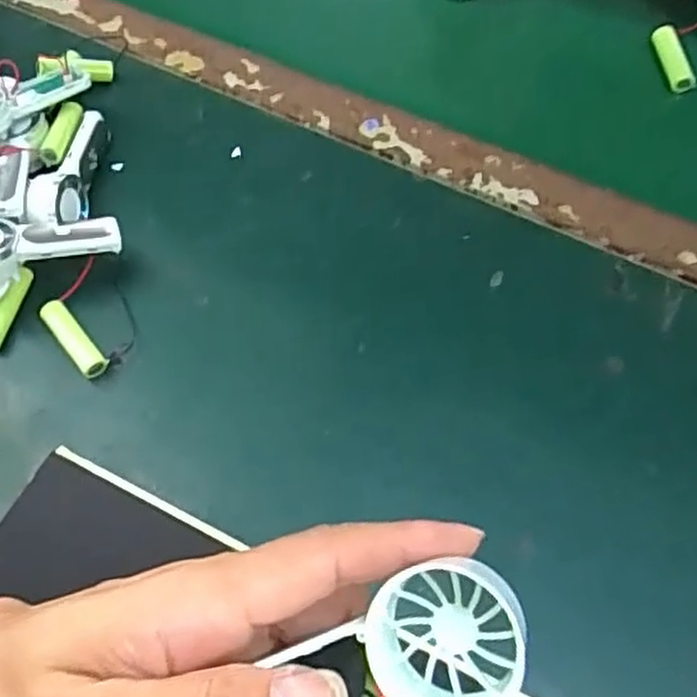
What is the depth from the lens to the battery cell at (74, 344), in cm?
42.4
